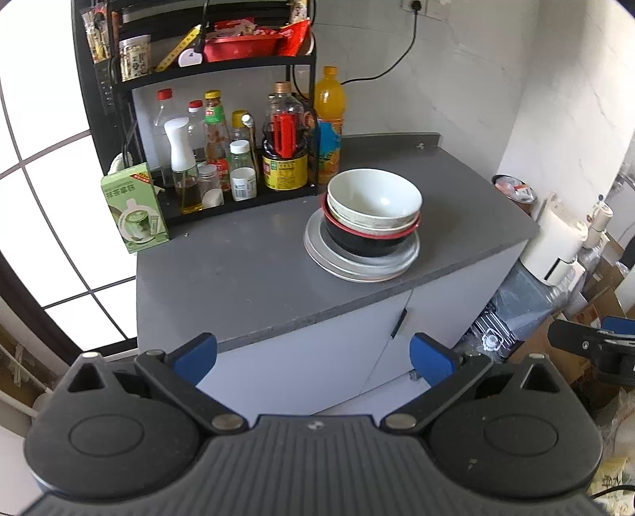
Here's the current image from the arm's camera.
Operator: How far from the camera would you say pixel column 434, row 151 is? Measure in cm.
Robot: 93.5 centimetres
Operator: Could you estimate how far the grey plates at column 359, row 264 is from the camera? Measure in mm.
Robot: 468 millimetres
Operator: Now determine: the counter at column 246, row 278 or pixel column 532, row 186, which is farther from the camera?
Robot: Pixel column 532, row 186
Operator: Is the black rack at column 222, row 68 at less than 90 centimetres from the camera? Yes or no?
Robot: Yes
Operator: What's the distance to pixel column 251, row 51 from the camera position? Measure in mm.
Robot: 442 millimetres
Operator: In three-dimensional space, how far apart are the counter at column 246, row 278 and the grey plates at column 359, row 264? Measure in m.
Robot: 0.193 metres
